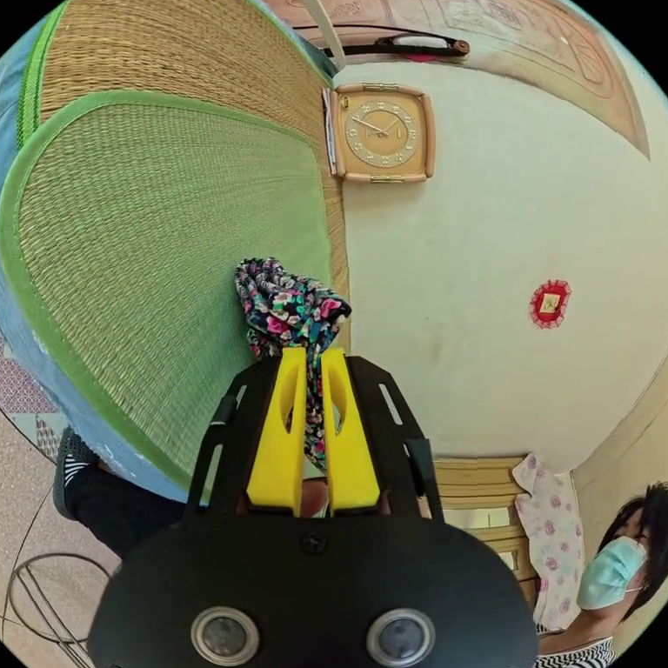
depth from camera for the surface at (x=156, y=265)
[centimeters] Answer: Estimated at 20.9 cm.
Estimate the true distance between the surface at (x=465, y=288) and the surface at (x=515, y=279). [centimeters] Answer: approx 31.2 cm
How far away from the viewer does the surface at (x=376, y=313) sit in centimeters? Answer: Around 148.4 cm.
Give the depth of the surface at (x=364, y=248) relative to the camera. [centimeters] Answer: I'd estimate 129.1 cm.
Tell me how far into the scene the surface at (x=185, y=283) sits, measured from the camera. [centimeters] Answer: Close to 25.7 cm.
